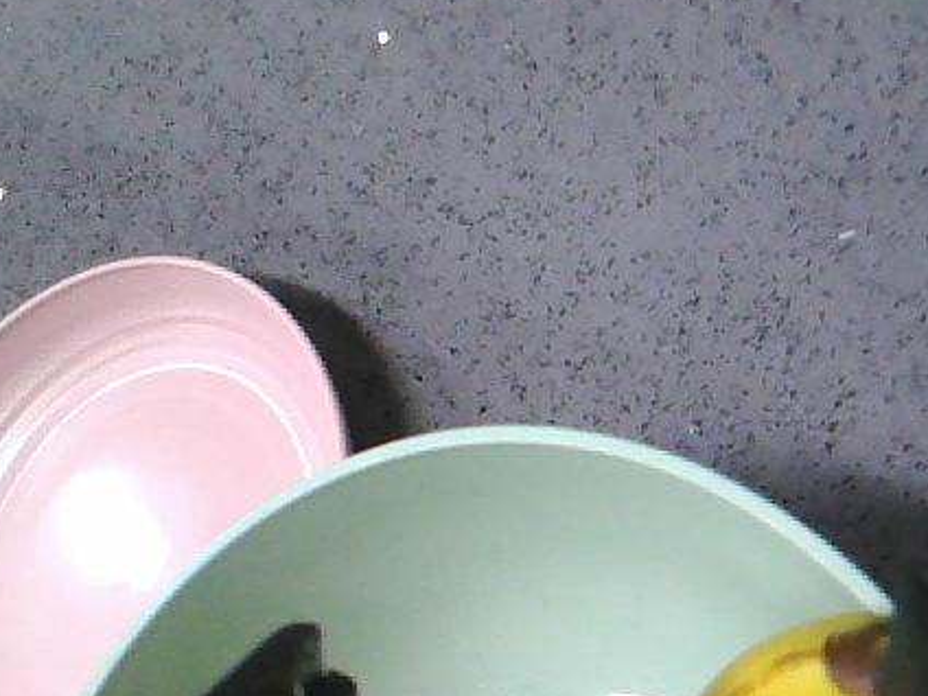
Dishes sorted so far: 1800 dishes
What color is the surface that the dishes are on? The dishes are on a grey surface.
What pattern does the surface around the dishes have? Small dark speckles
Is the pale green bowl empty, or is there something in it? It is not empty, as something yellow can be seen at its right side.
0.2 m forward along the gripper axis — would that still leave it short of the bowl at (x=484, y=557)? No.
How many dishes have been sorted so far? 1800 dishes have been sorted so far.
